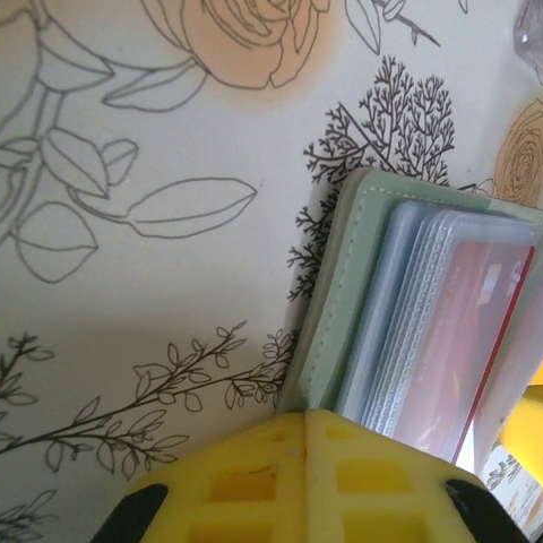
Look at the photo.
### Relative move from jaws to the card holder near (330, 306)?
That's 4 mm right, 29 mm up and 3 mm forward.

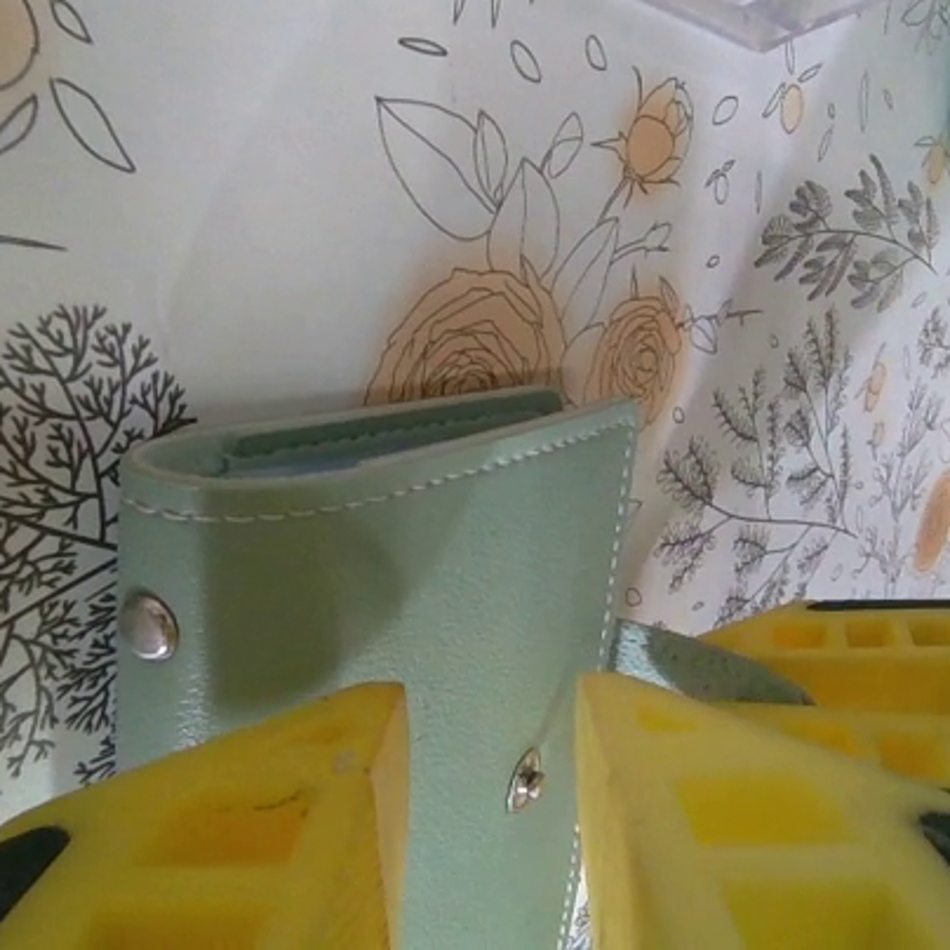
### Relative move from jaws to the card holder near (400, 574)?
That's 10 mm left, 9 mm up and 12 mm forward.

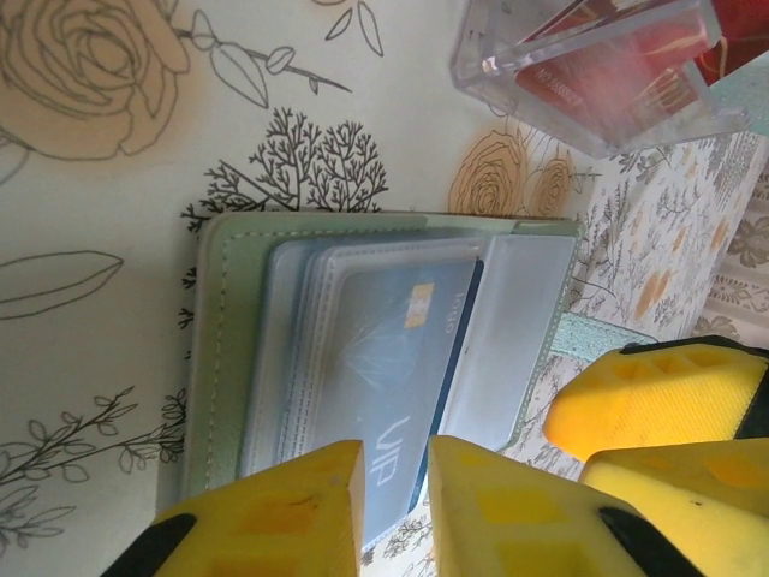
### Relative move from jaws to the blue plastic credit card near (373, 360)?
That's 5 mm left, 11 mm up and 19 mm forward.

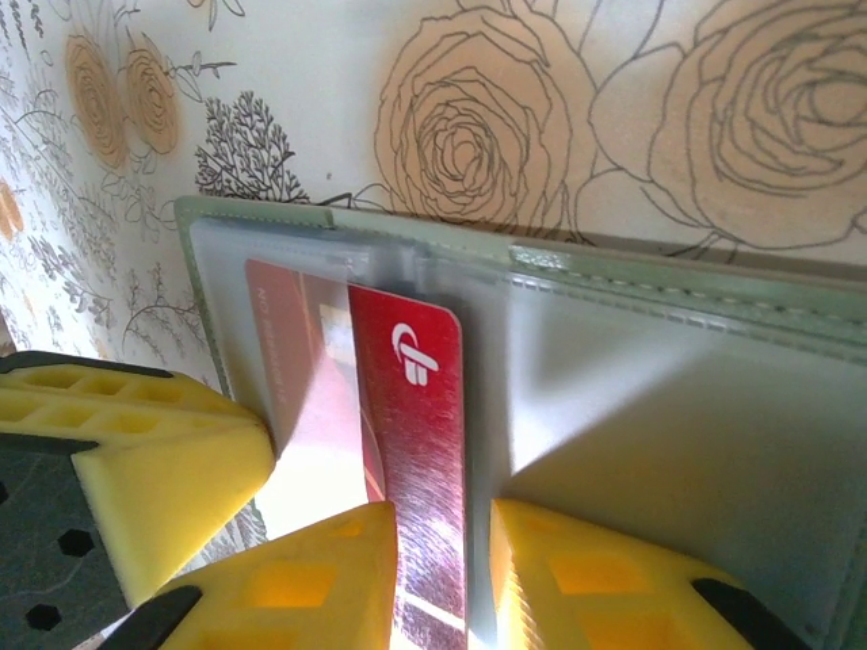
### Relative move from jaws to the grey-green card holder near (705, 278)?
That's 29 mm right, 51 mm up and 13 mm back.

